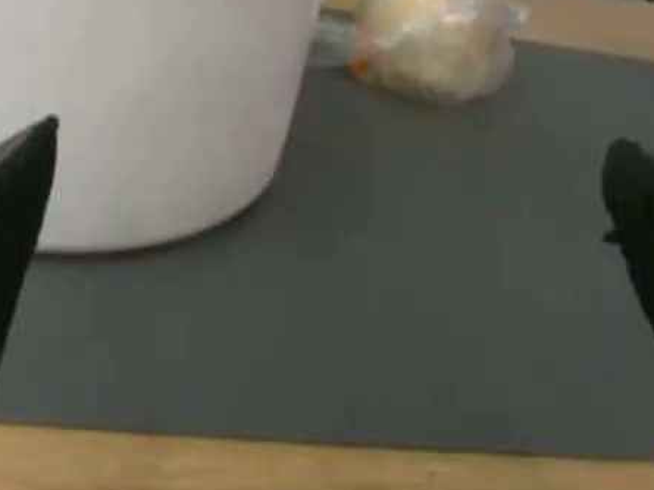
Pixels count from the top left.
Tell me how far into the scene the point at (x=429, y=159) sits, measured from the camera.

Its depth is about 14.1 in.

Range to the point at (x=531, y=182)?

Its depth is about 14.2 in.

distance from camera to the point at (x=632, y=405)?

About 9.5 in.

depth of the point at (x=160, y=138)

The camera is 8.8 in from the point at (x=160, y=138).

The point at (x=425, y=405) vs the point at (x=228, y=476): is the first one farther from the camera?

Yes

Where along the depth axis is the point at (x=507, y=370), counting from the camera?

Approximately 9.6 in.

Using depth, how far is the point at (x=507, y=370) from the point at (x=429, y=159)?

Roughly 5.2 in.

